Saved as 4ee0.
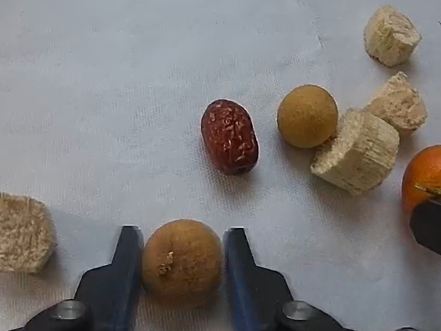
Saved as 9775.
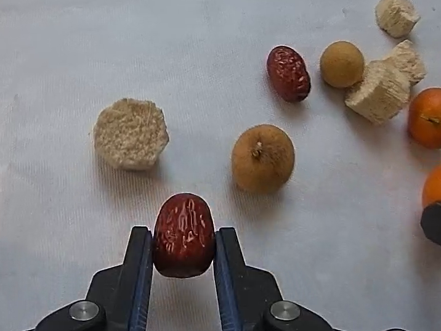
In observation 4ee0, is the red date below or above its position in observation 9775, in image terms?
above
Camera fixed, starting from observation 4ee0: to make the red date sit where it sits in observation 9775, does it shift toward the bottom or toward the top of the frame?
toward the bottom
